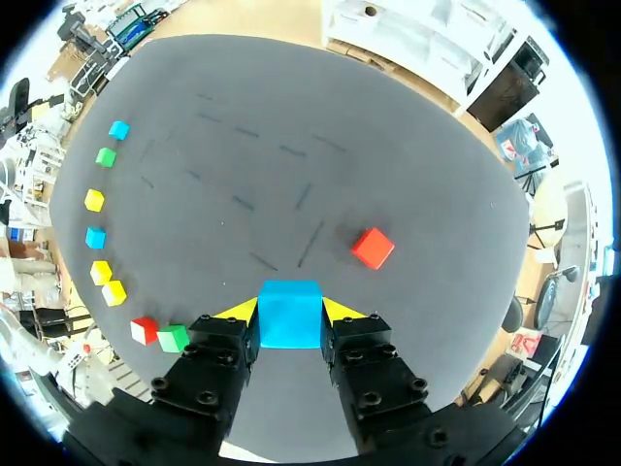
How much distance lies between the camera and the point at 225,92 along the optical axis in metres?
0.259

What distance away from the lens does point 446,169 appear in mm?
221

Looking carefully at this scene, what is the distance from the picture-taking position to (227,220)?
0.233 meters

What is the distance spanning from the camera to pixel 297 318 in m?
0.088

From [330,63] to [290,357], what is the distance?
42.8 centimetres

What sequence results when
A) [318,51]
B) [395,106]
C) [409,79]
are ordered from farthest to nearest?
[409,79] > [318,51] > [395,106]

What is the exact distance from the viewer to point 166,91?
0.275 meters

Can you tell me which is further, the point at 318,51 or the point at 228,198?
the point at 318,51

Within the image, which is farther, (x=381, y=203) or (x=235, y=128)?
(x=235, y=128)

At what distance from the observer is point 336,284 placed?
21.6 cm

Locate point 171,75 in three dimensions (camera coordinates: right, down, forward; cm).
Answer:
(-26.7, -32.0, 28.2)

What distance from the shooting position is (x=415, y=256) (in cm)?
21.3

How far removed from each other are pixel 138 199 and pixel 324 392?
38.6cm

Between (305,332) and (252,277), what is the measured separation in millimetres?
146

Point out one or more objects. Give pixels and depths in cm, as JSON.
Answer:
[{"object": "red cube", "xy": [372, 249], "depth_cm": 18.9}]

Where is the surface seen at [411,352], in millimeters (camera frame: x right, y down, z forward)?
(148, 164, 198)

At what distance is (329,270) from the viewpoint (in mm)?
219

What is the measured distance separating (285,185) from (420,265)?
0.614 ft
